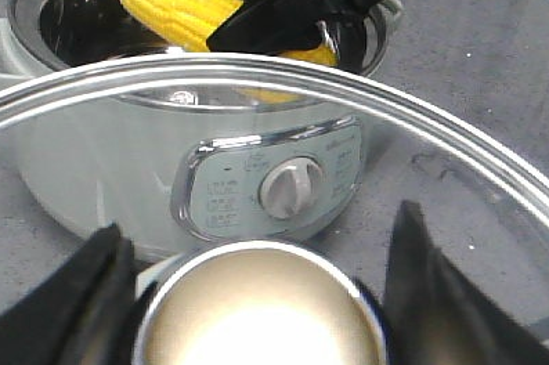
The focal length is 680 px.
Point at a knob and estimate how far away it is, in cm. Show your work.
Location: (291, 187)
Edges: (260, 203), (323, 171)
Span in the image = sqrt((323 - 260)**2 + (203 - 171)**2) = 71 px
Real span ~ 4.0 cm
Distance = focal length * real span / span in the image = 680 * 4.0 / 71 = 38.3 cm
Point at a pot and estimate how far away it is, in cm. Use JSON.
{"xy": [241, 161], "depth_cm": 35.5}
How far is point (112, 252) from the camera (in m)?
0.104
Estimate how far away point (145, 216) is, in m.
0.379
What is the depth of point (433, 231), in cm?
48.7
